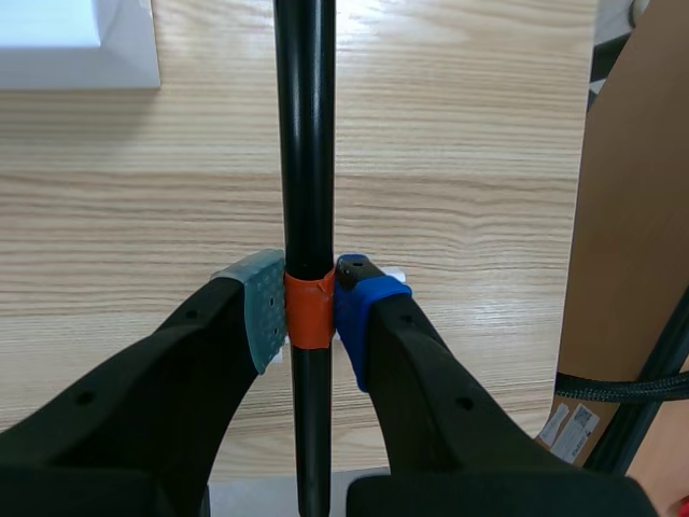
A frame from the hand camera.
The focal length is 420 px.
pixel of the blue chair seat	No blue chair seat visible
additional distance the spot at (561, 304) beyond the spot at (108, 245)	6.2 centimetres
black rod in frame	YES
